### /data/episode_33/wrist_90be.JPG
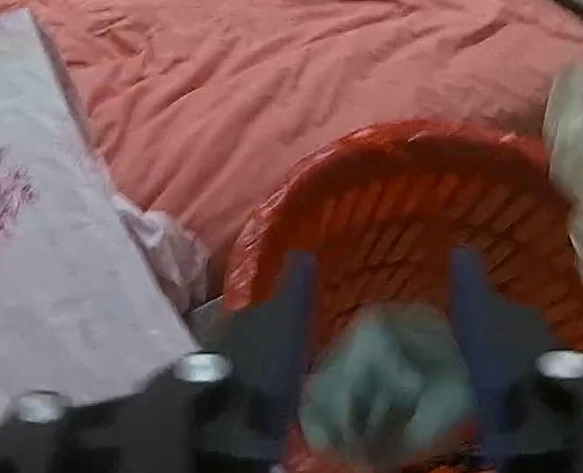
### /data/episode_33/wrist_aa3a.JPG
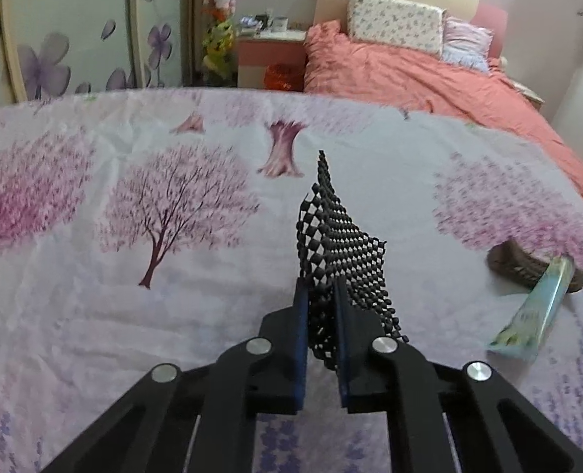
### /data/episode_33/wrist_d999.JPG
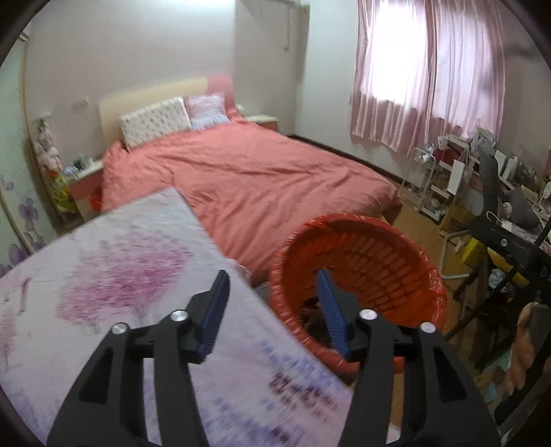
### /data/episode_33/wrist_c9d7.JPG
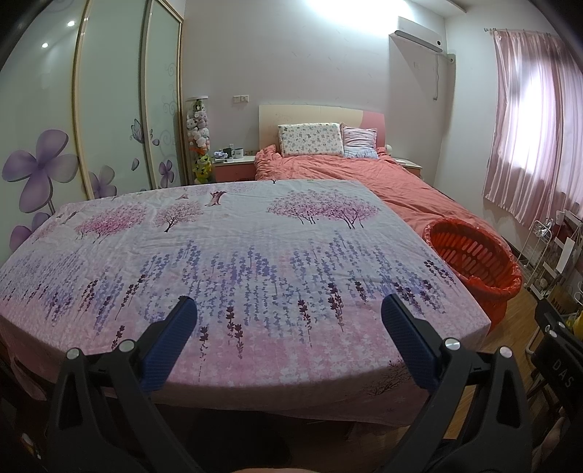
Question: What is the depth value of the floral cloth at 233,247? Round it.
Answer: The floral cloth at 233,247 has a depth from the camera of 36 cm.

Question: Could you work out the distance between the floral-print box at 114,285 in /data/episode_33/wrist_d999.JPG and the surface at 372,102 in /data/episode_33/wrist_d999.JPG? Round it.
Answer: The Euclidean distance from the floral-print box at 114,285 in /data/episode_33/wrist_d999.JPG to the surface at 372,102 in /data/episode_33/wrist_d999.JPG measures 260 cm.

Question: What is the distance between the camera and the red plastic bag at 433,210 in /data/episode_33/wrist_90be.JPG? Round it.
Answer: The depth at the red plastic bag at 433,210 in /data/episode_33/wrist_90be.JPG is 39 cm.

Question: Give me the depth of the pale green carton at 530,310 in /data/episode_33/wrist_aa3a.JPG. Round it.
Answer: Looking through the camera, the pale green carton at 530,310 in /data/episode_33/wrist_aa3a.JPG is about 15 cm away.

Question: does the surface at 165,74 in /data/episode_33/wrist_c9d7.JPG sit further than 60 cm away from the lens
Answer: Yes

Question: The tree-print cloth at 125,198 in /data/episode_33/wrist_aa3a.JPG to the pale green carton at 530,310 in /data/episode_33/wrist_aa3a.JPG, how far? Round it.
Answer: The distance of the tree-print cloth at 125,198 in /data/episode_33/wrist_aa3a.JPG from the pale green carton at 530,310 in /data/episode_33/wrist_aa3a.JPG is about 30 cm.

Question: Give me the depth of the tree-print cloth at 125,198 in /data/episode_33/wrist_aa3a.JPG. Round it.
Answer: The range from the camera to the tree-print cloth at 125,198 in /data/episode_33/wrist_aa3a.JPG is 22 cm.

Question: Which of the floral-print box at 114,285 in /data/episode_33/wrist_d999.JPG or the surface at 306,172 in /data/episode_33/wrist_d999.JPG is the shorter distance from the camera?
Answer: Checking the floral-print box at 114,285 in /data/episode_33/wrist_d999.JPG against the surface at 306,172 in /data/episode_33/wrist_d999.JPG, the one with less depth is the floral-print box at 114,285 in /data/episode_33/wrist_d999.JPG.

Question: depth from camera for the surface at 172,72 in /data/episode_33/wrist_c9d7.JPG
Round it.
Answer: The z-distance from the camera to the surface at 172,72 in /data/episode_33/wrist_c9d7.JPG is 159 cm.

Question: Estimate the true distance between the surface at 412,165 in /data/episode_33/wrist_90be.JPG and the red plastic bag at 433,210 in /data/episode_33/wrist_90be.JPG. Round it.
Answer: The distance separating the surface at 412,165 in /data/episode_33/wrist_90be.JPG and the red plastic bag at 433,210 in /data/episode_33/wrist_90be.JPG is roughly 5 cm.

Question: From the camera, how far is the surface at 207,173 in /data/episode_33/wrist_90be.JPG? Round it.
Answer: Looking through the camera, the surface at 207,173 in /data/episode_33/wrist_90be.JPG is about 65 cm away.

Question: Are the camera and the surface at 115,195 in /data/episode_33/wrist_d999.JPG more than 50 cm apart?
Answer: Yes

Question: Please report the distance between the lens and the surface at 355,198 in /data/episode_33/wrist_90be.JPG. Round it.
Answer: The range from the camera to the surface at 355,198 in /data/episode_33/wrist_90be.JPG is 36 cm.

